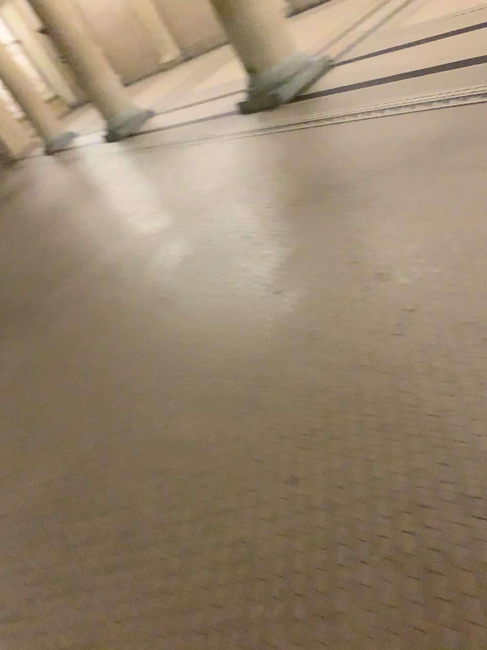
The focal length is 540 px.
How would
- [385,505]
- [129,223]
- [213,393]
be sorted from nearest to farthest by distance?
[385,505]
[213,393]
[129,223]

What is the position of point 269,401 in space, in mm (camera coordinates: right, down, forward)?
(97, 299, 1944)

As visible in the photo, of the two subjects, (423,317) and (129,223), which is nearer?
(423,317)

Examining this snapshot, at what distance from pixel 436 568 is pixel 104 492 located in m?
1.26

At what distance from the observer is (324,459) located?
5.25 feet

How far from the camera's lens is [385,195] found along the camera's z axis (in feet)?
8.93

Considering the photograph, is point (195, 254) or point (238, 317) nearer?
point (238, 317)

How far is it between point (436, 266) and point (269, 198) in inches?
68.3

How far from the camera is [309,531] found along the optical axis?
1.43m

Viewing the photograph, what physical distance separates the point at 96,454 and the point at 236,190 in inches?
97.2

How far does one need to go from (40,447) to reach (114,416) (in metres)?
0.43

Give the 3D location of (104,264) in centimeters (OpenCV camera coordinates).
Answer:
(-111, -44, 436)

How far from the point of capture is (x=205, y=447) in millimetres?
1923

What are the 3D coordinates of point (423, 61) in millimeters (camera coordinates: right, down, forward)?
(1409, -1994, 4188)

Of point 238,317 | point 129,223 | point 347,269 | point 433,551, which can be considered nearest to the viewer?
point 433,551

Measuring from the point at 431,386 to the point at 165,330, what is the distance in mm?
1564

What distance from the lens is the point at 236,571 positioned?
4.76ft

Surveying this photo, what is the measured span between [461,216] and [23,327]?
3238 millimetres

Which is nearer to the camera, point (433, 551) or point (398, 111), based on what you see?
point (433, 551)

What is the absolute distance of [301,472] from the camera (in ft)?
5.27

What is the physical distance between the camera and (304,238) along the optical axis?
2826mm

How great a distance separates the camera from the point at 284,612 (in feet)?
4.25

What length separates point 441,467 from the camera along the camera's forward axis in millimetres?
1383
